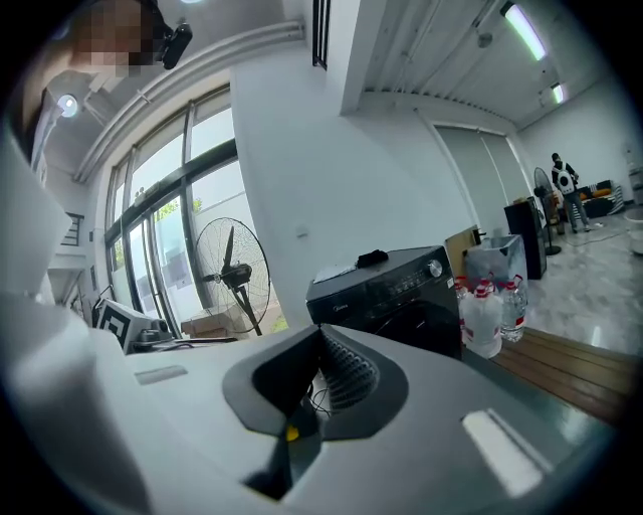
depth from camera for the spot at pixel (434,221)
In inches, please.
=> That's 53.4 inches.
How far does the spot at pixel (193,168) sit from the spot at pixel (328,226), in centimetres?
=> Best guess: 203.0 centimetres.
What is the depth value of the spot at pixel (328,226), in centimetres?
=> Close to 130.9 centimetres.
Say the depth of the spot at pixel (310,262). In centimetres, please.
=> It's roughly 129.3 centimetres from the lens.
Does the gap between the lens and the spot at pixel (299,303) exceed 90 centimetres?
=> yes
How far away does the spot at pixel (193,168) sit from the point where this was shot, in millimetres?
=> Maybe 1530 millimetres.
